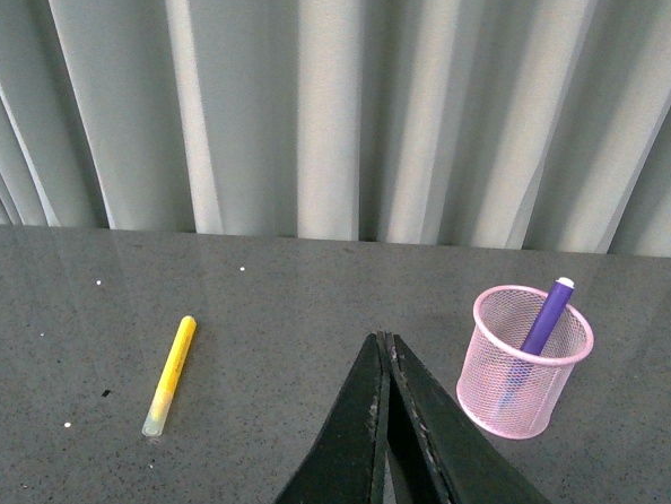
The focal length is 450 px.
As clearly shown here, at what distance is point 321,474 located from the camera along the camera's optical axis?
0.06 m

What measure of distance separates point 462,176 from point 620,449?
0.38 m

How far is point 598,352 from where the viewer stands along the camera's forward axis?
1.536 feet

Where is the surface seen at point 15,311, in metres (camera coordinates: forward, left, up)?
(0.482, 0.347, -0.064)

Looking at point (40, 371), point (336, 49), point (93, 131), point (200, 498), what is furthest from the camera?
point (93, 131)

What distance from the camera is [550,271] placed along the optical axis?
0.60 meters

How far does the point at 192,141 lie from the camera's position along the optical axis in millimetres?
562

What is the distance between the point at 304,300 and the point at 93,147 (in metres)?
0.32

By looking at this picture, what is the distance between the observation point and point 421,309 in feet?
1.69

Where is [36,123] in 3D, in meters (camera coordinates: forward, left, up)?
(0.552, 0.368, 0.158)

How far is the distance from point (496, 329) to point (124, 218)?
507mm

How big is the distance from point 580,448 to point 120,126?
1.956 feet

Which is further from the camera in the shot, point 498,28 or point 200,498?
point 498,28

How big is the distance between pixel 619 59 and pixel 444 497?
62.6 centimetres

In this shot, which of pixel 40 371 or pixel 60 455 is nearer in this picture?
pixel 60 455

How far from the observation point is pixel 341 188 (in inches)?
23.42

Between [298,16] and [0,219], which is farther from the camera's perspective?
[0,219]

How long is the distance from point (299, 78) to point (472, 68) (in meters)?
0.21

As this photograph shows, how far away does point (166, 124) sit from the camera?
0.59 m

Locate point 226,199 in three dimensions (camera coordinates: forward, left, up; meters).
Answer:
(0.607, 0.146, 0.070)

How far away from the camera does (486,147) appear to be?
23.65 inches

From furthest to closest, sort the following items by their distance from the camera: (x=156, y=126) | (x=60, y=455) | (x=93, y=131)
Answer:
(x=156, y=126) > (x=93, y=131) > (x=60, y=455)

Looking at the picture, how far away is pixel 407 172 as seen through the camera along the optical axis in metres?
0.59
